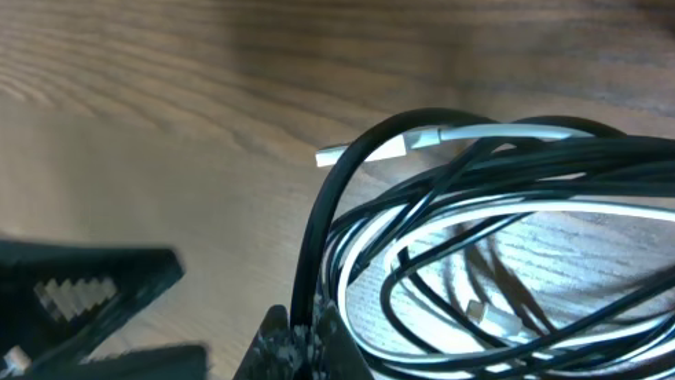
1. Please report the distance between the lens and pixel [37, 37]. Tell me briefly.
The estimated depth of pixel [37, 37] from the camera is 39.2 cm.
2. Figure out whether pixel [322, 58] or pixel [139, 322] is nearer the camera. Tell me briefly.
Of pixel [139, 322] and pixel [322, 58], the one in front from the camera's view is pixel [322, 58].
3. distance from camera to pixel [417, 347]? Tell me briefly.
The camera sees pixel [417, 347] at a depth of 24.6 cm.
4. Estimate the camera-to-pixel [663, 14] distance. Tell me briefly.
The depth of pixel [663, 14] is 16.1 cm.
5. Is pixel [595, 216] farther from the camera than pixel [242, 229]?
No.
